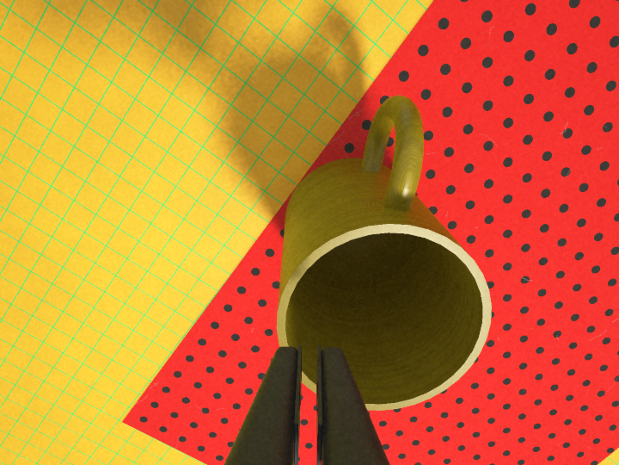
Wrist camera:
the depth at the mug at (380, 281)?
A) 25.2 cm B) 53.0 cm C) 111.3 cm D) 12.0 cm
A
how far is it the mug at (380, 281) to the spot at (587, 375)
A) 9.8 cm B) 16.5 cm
B
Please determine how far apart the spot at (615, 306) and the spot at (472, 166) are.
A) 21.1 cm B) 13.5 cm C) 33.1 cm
B
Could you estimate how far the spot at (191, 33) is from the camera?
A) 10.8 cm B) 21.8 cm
B
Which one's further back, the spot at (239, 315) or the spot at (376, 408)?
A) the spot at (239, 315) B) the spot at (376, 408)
A
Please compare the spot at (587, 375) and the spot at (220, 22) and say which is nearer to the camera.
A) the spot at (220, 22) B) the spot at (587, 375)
A
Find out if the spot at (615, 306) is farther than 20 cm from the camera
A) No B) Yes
B
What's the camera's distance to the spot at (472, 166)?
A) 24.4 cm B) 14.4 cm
A
